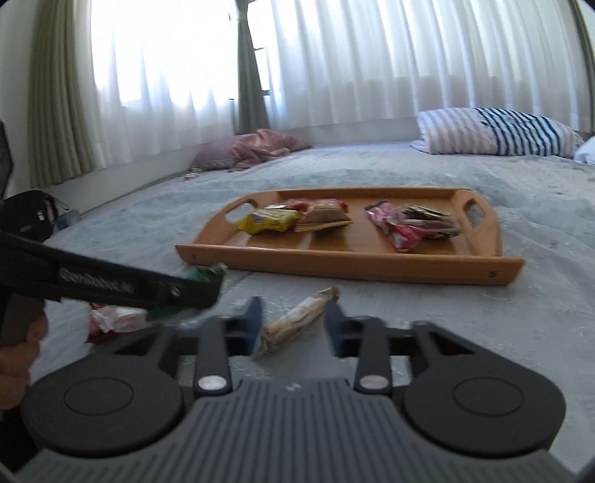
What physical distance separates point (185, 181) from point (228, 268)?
0.954 m

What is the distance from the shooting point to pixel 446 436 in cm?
3.6

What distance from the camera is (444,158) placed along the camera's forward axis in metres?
0.861

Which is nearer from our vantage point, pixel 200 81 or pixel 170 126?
pixel 170 126

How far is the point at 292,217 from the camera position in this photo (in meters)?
0.350

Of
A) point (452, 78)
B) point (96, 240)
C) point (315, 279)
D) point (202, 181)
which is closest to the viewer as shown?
point (315, 279)

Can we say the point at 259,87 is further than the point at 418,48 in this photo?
Yes

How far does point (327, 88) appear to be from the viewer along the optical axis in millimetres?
1553

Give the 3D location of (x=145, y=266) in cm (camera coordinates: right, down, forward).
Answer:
(-19.6, 3.9, 32.5)

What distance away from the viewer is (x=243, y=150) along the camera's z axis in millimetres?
1200

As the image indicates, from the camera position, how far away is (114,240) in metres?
0.454

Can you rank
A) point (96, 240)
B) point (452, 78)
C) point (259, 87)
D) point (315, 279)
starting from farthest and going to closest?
point (259, 87) > point (452, 78) > point (96, 240) > point (315, 279)

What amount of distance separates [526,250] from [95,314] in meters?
0.420

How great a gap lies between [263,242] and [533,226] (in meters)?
0.340

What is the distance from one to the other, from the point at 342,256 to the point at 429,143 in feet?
3.210

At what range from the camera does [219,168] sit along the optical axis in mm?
1286

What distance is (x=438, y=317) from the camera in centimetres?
17.9

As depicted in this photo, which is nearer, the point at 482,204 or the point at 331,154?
the point at 482,204

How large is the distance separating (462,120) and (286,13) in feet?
4.353

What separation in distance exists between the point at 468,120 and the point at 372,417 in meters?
1.286

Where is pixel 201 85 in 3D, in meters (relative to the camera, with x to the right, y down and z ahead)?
(-0.528, -0.852, 1.329)

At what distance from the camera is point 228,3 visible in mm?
1352

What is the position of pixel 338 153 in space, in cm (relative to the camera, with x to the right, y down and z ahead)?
(19.4, -37.9, 120.8)
